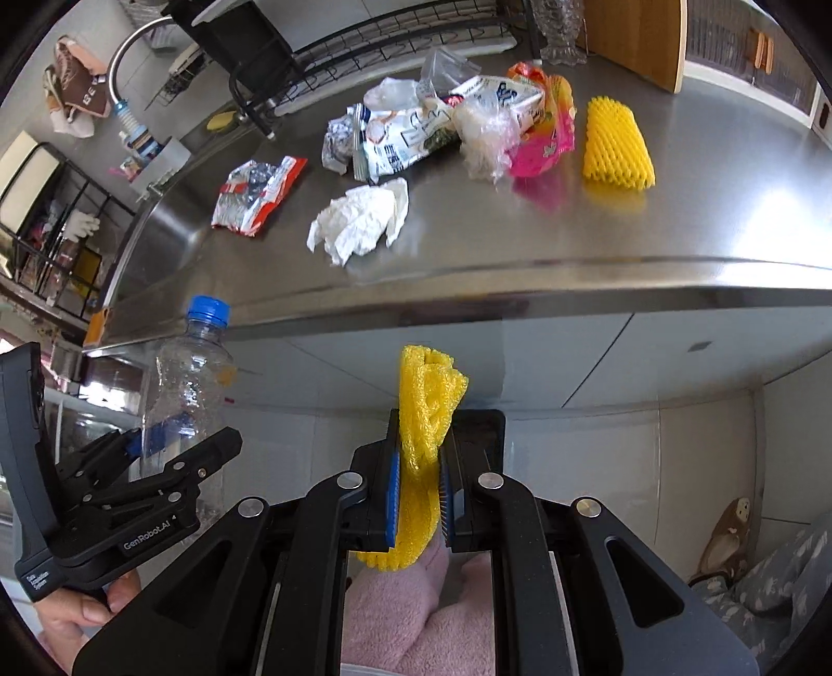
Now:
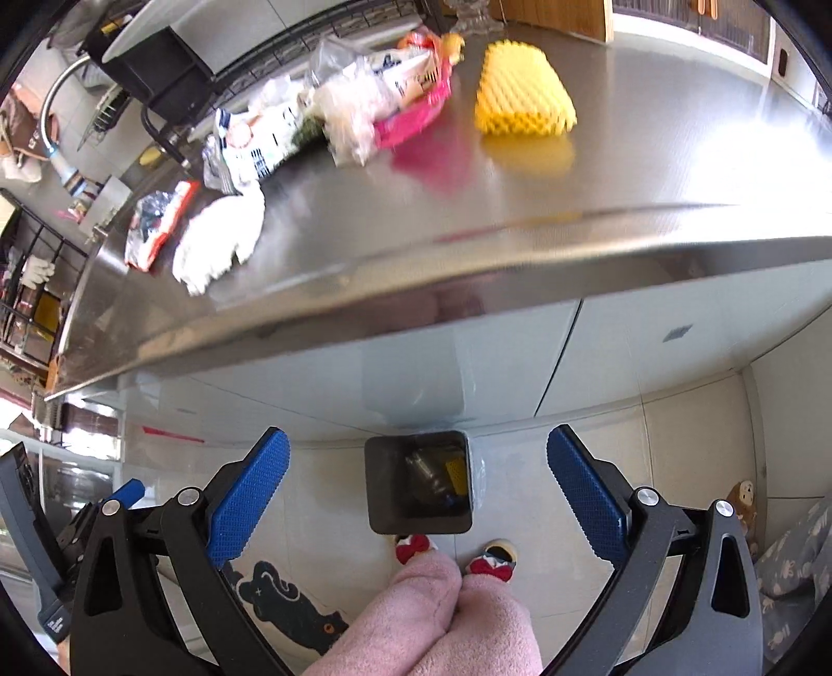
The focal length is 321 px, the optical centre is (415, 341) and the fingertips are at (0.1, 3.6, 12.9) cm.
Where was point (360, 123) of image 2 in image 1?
[498, 152]
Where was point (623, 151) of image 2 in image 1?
[691, 208]
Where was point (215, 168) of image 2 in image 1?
[339, 153]
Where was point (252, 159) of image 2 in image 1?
[386, 155]
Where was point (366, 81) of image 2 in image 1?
[502, 114]
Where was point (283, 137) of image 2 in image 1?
[411, 139]
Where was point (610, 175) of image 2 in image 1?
[681, 228]
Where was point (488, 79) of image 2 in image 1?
[594, 134]
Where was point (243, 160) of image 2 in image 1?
[379, 154]
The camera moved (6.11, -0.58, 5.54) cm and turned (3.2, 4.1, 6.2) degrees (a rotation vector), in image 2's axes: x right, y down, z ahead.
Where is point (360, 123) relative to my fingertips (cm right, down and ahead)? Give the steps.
Same point in image 1: (498, 152)
Lens distortion: too large to triangulate
Estimated depth ≈ 14.7 cm
Right of the camera ≈ -3.1 cm
Down from the camera ≈ -12.2 cm
From the fingertips = (right, down, depth) - fingertips = (-3.1, -12.2, 14.7) - (0.1, 3.6, 12.9) = (-3.2, -15.8, 1.8) cm
If I closed now, would that point be between the fingertips? no
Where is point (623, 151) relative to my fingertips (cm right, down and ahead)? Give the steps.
Same point in image 1: (691, 208)
Lens distortion: too large to triangulate
Estimated depth ≈ 12.0 cm
Right of the camera ≈ 11.0 cm
Down from the camera ≈ -10.1 cm
From the fingertips = (right, down, depth) - fingertips = (11.0, -10.1, 12.0) - (0.1, 3.6, 12.9) = (10.9, -13.7, -0.9) cm
If I closed now, would that point be between the fingertips? no
